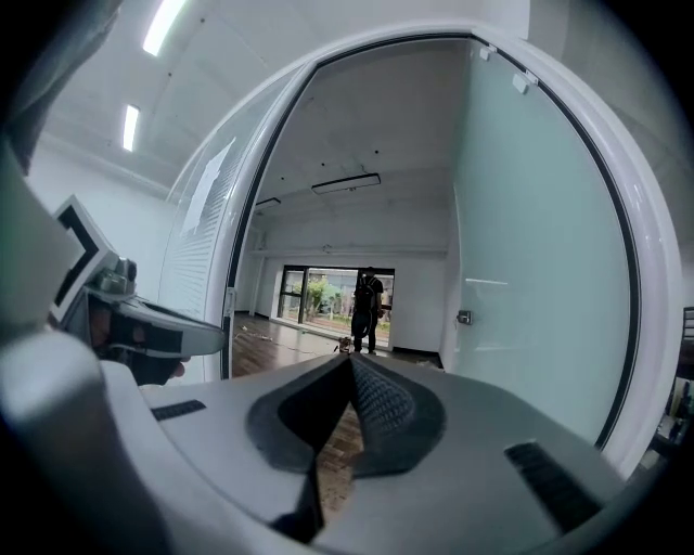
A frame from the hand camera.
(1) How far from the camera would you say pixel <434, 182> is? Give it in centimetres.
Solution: 265 cm.
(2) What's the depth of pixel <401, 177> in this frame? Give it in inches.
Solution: 108 in.
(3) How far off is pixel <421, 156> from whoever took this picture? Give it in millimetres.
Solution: 2186 mm.
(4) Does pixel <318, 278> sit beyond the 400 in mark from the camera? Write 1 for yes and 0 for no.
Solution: 0
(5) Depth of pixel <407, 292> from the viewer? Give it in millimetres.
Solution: 3371 mm.
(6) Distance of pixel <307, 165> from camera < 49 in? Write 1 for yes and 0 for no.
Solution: 0
